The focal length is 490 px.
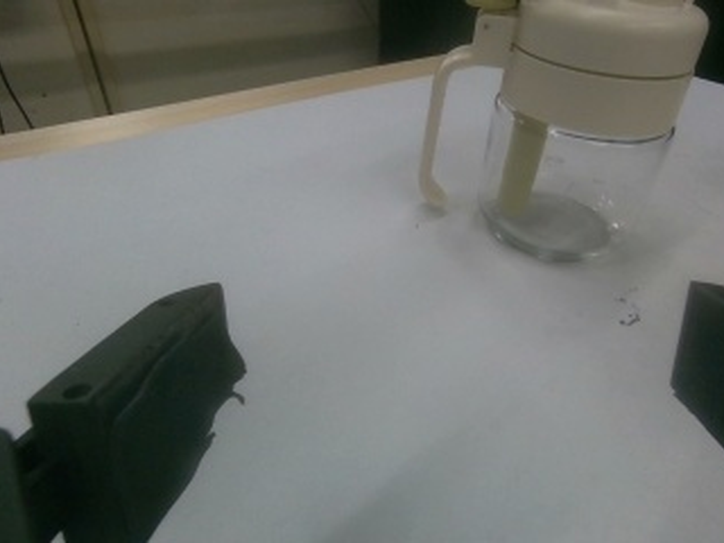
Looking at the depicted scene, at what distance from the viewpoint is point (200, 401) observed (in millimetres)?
82

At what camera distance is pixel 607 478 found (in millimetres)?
155

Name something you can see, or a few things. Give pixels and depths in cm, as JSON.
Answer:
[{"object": "jar", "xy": [557, 184], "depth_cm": 21.8}, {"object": "cream handle", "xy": [431, 136], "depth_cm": 24.9}]

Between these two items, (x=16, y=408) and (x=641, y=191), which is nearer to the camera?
(x=16, y=408)

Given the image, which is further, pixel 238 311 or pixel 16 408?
pixel 238 311

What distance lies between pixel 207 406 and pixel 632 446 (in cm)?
14.9

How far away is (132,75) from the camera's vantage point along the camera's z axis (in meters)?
1.35

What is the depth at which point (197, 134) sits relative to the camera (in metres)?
0.35

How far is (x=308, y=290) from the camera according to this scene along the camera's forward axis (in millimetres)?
224

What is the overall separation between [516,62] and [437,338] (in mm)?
123

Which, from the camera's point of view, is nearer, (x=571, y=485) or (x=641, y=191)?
(x=571, y=485)

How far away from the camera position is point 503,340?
0.20 meters

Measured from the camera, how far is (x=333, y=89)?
49.5 centimetres

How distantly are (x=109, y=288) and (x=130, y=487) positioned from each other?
17.8 centimetres

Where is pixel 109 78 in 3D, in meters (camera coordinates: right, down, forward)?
(-0.651, -0.502, 1.326)

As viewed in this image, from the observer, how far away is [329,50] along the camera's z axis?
163.9cm

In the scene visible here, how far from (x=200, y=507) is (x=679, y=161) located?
0.37 meters

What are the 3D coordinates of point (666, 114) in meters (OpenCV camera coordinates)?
(0.127, -0.066, 0.193)
